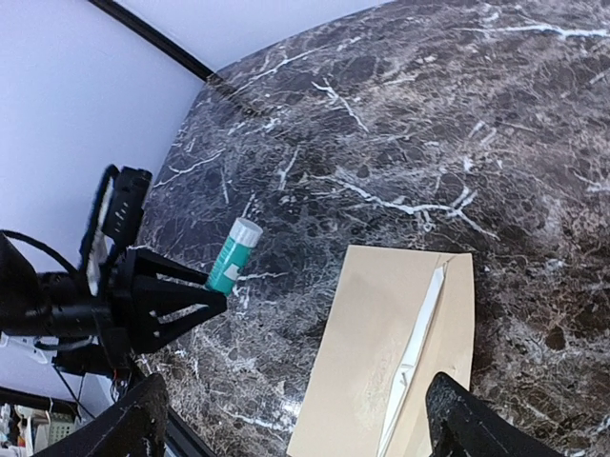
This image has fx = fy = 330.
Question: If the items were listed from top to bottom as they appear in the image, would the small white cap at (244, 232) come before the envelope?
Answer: yes

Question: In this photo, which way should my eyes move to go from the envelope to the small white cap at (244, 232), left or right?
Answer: left

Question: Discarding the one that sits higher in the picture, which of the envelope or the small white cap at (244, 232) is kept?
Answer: the envelope

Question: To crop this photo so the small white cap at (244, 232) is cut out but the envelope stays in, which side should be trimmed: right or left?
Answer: left

